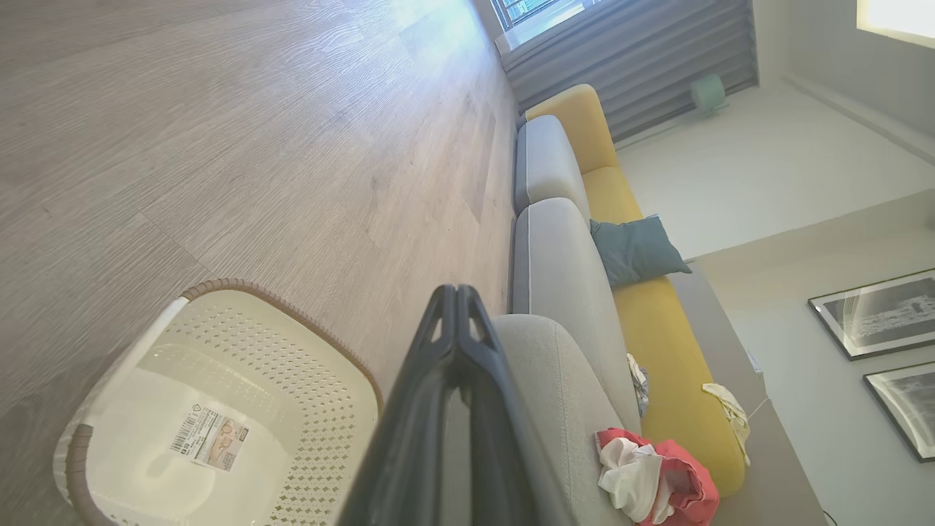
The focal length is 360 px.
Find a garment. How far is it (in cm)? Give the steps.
Location: (687, 499)
Opposite edges: (601, 477), (710, 477)
Span in pixels = 710 - 601 = 109 px
True span ≈ 16.2 cm
Depth = focal length × true span / span in pixels = 360 × 16.2 / 109 = 53.5 cm
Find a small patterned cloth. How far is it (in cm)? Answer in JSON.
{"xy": [638, 373], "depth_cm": 140.2}
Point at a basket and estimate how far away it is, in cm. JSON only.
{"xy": [215, 437], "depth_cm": 42.0}
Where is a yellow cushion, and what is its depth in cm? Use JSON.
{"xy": [687, 418], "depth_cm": 133.7}
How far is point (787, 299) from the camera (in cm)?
204.3
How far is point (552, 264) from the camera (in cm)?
148.1
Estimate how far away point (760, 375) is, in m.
1.641
